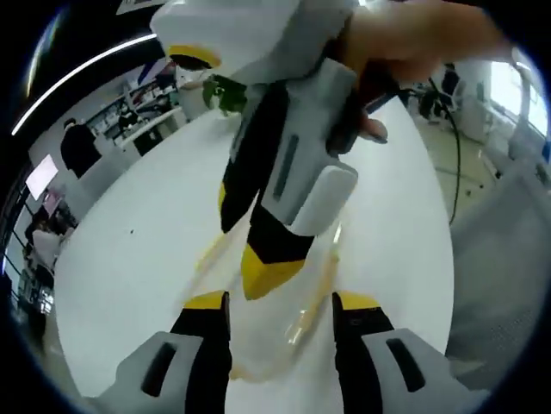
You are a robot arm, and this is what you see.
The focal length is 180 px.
Please compute the straight-line distance between the yellow latch at (316, 291) and the plant at (225, 89). [inches] Just the number.
22.8
How much further away from here is the plant at (225, 89) than the white table at (130, 260) in inches? Just the number.
7.3
I want to know how far the yellow latch at (316, 291) is from the camera. [inches] Just the number.
7.5
